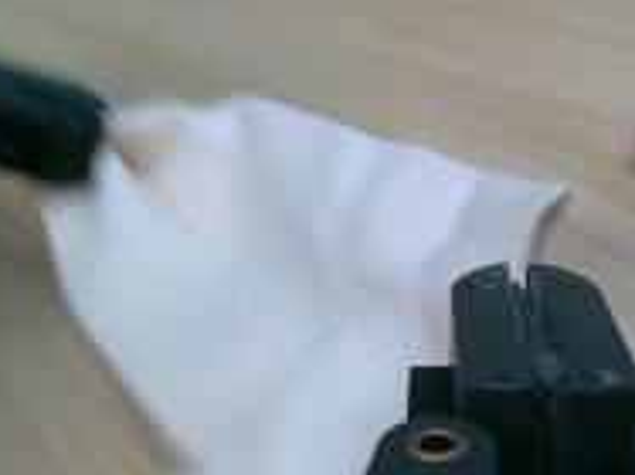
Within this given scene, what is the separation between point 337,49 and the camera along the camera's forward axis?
294 mm

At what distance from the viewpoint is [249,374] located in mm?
202

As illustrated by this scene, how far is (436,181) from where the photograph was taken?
0.207 m

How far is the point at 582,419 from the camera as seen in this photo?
0.073 metres

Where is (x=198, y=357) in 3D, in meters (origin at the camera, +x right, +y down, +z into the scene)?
(-0.032, 0.033, 0.210)

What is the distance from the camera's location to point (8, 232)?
296 mm

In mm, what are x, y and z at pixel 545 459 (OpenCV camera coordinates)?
(25, 25, 77)

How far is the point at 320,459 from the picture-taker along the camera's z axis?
178 millimetres

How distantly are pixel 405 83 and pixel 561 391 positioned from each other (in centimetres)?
20.2

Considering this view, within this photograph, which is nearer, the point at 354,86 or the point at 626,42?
the point at 626,42

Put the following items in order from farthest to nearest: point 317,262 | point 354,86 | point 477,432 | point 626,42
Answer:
point 354,86, point 626,42, point 317,262, point 477,432

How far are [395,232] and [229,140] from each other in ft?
0.203

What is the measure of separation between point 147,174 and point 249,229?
0.035m

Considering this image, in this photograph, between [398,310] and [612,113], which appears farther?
[612,113]

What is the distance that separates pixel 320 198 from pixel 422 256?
4.0cm

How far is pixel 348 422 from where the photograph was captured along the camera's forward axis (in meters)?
0.181

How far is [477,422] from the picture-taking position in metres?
0.078

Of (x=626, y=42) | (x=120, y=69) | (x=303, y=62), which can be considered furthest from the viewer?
(x=120, y=69)

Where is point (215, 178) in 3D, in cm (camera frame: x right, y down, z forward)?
(-2.8, -1.7, 22.8)

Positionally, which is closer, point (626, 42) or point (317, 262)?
point (317, 262)

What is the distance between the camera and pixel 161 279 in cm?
22.0

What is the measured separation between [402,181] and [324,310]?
43mm

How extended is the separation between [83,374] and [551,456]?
18.4 centimetres
